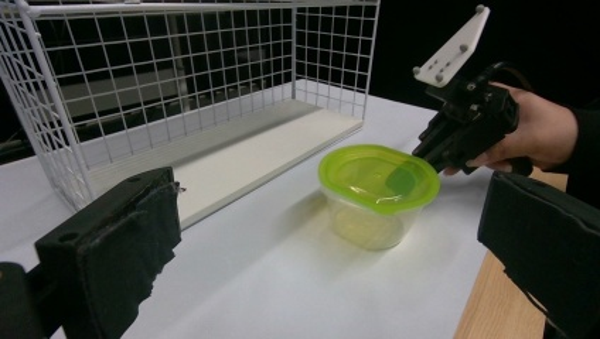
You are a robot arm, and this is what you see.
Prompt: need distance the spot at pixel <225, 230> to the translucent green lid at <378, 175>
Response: 15.4 centimeters

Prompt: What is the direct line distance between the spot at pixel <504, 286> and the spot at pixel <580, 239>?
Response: 22.9 centimeters

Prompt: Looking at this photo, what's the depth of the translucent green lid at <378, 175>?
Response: 29.2 centimeters

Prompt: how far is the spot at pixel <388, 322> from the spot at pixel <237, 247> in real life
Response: 13.6 centimeters

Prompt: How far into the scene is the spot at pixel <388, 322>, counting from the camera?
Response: 21.4 centimeters

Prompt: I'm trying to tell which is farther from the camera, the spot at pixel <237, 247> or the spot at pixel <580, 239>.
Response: the spot at pixel <237, 247>

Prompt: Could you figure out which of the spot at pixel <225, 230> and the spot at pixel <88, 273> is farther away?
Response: the spot at pixel <225, 230>

